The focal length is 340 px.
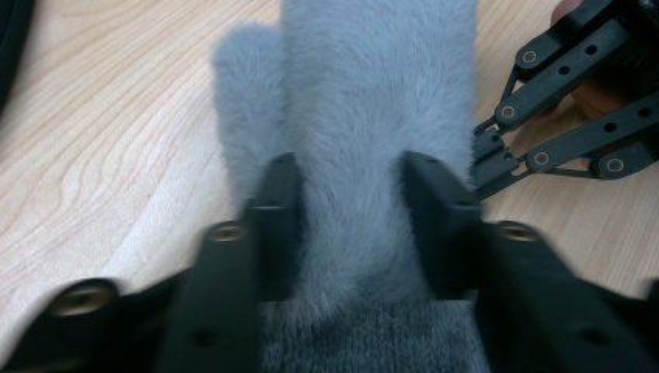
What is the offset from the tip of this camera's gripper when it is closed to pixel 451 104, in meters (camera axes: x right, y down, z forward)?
(0.034, -0.031, 0.008)

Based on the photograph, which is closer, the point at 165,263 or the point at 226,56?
the point at 226,56

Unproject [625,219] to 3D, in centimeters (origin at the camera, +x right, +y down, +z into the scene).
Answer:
(16.8, 1.9, 19.0)

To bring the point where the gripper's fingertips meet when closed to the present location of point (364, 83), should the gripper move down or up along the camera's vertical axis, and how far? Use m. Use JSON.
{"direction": "up", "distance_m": 0.035}

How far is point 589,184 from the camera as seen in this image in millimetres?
194

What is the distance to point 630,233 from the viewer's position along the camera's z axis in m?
0.188

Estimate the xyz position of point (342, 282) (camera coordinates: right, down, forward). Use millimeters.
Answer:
(4, 26, 93)

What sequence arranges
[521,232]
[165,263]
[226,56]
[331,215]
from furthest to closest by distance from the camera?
[165,263], [226,56], [331,215], [521,232]

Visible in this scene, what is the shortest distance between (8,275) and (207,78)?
0.120 metres

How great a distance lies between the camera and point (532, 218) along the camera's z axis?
181 millimetres

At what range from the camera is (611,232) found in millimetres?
186

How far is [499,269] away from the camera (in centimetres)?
6.4

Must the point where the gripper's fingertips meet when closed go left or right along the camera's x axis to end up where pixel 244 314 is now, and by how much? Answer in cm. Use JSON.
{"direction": "left", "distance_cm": 2.3}

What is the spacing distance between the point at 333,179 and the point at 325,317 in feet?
0.127

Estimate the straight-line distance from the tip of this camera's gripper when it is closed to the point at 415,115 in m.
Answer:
0.032

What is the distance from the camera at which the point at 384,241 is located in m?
0.098

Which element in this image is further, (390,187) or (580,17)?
(580,17)

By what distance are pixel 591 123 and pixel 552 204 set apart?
72mm

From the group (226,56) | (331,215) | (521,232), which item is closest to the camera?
(521,232)

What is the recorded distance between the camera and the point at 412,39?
0.385 feet

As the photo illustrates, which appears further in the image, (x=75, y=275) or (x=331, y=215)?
(x=75, y=275)

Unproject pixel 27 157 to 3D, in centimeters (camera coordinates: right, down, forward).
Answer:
(-13.5, -1.3, 15.0)

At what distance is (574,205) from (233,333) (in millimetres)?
205

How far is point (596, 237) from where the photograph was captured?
7.23 inches

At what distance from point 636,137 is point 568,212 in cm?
7.3

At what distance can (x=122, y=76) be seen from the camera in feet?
0.554

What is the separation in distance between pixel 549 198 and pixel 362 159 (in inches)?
5.56
